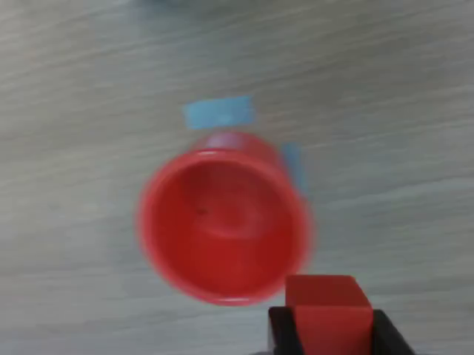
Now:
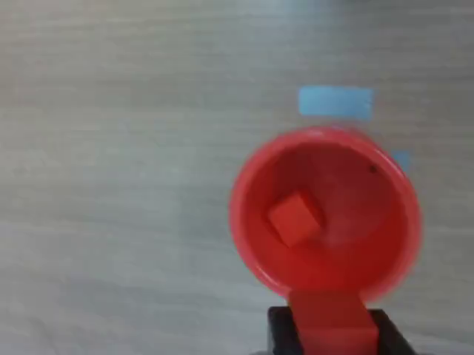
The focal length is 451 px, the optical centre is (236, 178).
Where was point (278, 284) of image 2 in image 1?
[203, 293]
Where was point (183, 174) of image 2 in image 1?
[99, 209]
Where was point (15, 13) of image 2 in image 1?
out of view
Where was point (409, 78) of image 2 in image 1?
[276, 78]
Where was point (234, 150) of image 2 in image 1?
[141, 176]
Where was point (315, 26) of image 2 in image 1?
[182, 49]
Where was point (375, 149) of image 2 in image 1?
[250, 159]
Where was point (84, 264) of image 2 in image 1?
[29, 315]
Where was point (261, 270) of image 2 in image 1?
[184, 285]
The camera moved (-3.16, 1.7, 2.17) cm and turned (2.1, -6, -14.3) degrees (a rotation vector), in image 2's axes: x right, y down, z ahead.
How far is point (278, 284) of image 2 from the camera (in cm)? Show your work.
Match in image 1: (203, 293)
Lens distortion: small
Corrected for the turn = (203, 293) rotated by (-2.1, 6, 14.3) degrees = (220, 304)
Shift in x = 220 − 278 = -58 px
Pixels from centre = 220 − 236 = -16 px
Depth = (focal length × move right − pixels from centre × move ahead) ÷ shift = (451 × (-3.16) − (-16) × 2.17) ÷ (-58) = (-1425.16 − (-34.72)) ÷ (-58) = -1390.44 ÷ (-58) = 24.0 cm
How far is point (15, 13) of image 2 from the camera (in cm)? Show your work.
Match in image 1: out of view, so can't triangulate
Depth by eye ≈ 32.6 cm
